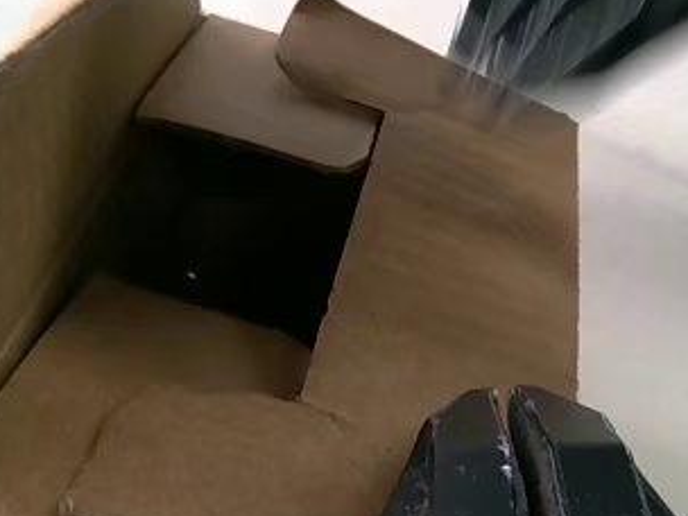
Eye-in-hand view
Does pixel (417, 403) appear deeper in the image than pixel (546, 503)? (Y/N)
Answer:
Y
Say the depth of pixel (241, 123). Tell me briefly.
Answer:
Roughly 12.9 centimetres.
Find the real distance, not the image one, between pixel (417, 403) and pixel (546, 503). Tell me briefly.
Answer:
I'd say 3.2 centimetres.
Is pixel (376, 286) nearer than 8 centimetres to the camera or not? (Y/N)
Answer:
N
What is the direct line distance between pixel (234, 130) and pixel (241, 123)? Tell me briefly.
Answer:
I'd say 0.2 centimetres.
